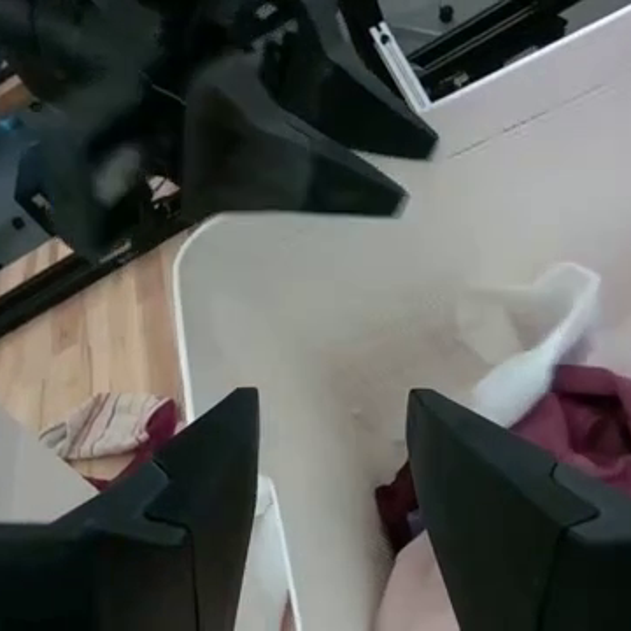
sideways move to the pink garment at (603,421) - 0.12 m to the right.
forward TCP travel left to the pink garment at (603,421) - 0.11 m.
wrist-cam vertical offset from the gripper's centerline to the pink garment at (603,421) - 0.07 m down.
